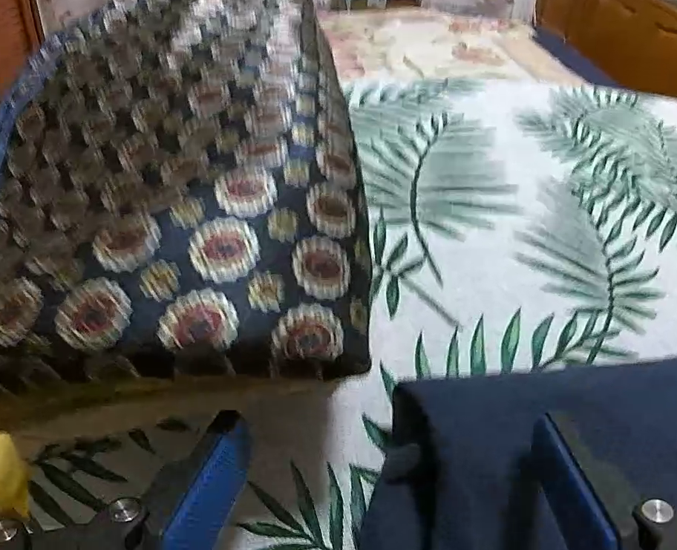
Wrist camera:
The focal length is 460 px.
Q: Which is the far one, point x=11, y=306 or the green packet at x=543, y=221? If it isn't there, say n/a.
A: n/a
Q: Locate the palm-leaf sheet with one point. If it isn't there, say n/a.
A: x=587, y=190
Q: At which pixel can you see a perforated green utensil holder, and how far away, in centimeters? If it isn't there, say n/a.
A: n/a
